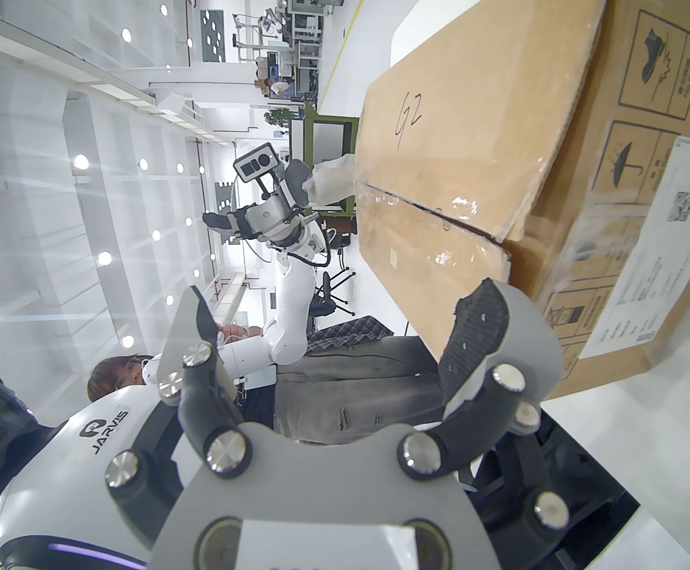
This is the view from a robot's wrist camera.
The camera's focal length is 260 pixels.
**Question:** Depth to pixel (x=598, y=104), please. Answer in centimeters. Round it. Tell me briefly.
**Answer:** Estimated at 8 cm.

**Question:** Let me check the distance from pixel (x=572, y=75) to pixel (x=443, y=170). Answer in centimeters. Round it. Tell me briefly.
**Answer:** approx 8 cm

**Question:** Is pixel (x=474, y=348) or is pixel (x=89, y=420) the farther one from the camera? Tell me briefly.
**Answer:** Pixel (x=89, y=420), by depth.

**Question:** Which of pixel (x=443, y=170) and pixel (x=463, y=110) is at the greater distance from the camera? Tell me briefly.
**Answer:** Pixel (x=443, y=170), by depth.

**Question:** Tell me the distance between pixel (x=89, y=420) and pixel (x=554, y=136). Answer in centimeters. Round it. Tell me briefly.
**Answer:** Straight line: 59 cm.

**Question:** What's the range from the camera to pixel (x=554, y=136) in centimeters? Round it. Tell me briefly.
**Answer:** 9 cm or so.

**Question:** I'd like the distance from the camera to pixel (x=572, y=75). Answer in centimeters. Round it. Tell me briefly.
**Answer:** The camera is 8 cm from pixel (x=572, y=75).

